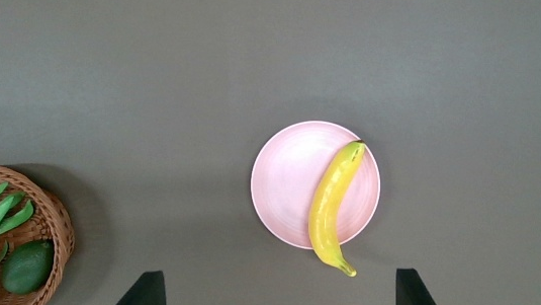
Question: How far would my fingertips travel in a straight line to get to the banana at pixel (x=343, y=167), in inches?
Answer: 16.5 inches.

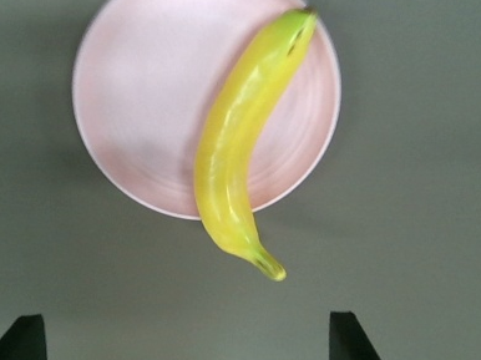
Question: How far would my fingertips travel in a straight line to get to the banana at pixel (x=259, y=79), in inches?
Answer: 8.1 inches.

